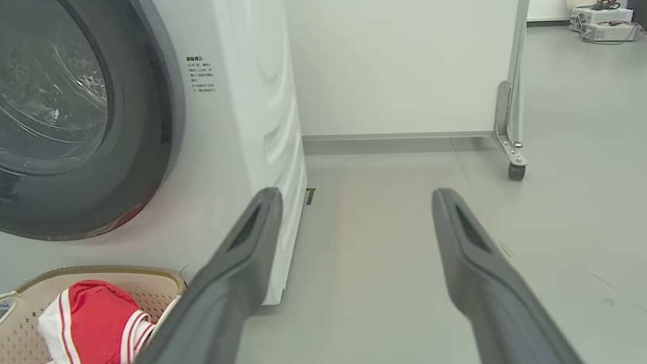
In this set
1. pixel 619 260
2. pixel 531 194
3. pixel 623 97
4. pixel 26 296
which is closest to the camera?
pixel 26 296

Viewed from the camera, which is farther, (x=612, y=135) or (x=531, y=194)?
(x=612, y=135)

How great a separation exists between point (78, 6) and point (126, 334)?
0.400m

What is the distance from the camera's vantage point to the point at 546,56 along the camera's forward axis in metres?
2.085

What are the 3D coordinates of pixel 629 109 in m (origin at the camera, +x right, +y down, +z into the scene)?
(1.123, -0.269, 1.349)

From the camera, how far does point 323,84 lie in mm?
1071

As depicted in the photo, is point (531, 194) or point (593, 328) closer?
point (593, 328)

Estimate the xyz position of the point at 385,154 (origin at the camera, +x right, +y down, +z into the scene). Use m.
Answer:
(0.194, -0.087, 1.216)

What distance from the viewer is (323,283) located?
0.749 metres

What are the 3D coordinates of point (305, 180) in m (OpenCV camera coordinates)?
(-0.051, -0.004, 1.050)

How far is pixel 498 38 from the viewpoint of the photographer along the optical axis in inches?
37.86

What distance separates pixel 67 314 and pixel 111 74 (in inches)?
13.24

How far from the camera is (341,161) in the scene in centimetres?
120.3

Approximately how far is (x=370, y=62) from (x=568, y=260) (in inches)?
26.25

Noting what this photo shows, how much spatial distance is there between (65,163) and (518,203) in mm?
917

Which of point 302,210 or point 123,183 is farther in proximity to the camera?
point 302,210

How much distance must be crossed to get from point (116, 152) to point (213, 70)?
0.549ft

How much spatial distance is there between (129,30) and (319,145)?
35.57 inches

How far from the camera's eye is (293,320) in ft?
2.219

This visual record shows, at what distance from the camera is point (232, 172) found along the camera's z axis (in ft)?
1.776

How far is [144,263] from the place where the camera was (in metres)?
0.631

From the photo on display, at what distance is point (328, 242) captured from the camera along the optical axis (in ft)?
2.817

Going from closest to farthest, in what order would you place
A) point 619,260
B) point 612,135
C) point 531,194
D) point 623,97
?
point 619,260 → point 531,194 → point 612,135 → point 623,97
